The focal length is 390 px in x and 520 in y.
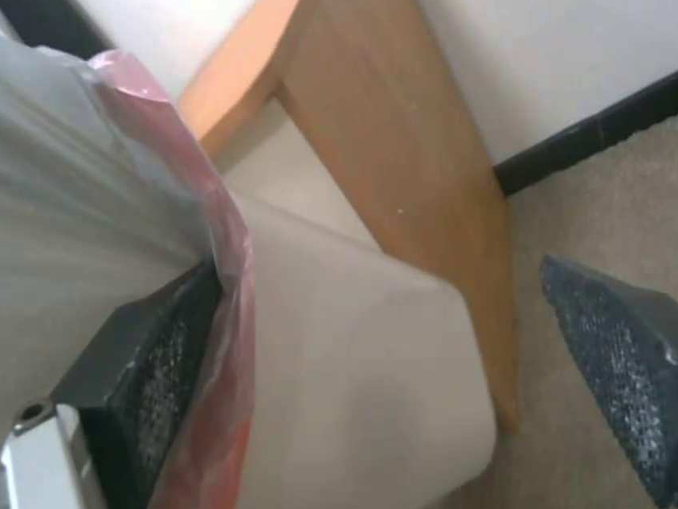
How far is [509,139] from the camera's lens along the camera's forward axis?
63.7 cm

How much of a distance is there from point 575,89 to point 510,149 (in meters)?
0.113

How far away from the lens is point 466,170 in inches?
21.37

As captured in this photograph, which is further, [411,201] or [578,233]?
[578,233]

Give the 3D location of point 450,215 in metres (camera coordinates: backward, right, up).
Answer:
(-0.459, 0.131, 0.034)

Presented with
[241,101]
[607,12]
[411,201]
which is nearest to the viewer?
[241,101]

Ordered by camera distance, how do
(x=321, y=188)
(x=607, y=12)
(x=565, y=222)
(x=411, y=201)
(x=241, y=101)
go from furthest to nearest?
(x=565, y=222) > (x=607, y=12) > (x=411, y=201) > (x=321, y=188) > (x=241, y=101)

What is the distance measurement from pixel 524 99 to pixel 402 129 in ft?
0.968

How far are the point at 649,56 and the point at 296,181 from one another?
1.716ft

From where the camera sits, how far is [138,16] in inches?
25.16

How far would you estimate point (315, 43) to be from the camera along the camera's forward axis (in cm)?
31.7

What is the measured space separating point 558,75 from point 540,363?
313 millimetres

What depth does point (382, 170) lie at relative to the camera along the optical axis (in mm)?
358

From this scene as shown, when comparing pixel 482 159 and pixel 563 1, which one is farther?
pixel 482 159

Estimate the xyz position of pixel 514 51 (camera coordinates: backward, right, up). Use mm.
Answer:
(-554, 252, 218)

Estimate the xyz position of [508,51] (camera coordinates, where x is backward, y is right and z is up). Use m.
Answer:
(-0.554, 0.243, 0.219)

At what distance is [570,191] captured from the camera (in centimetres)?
60.7

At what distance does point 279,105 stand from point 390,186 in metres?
0.123

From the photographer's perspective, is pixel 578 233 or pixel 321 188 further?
pixel 578 233

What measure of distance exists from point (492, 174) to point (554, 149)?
10.0 cm

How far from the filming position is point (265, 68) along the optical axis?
10.51 inches

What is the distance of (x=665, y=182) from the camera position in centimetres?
51.5

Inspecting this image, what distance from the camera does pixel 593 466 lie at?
0.421 m
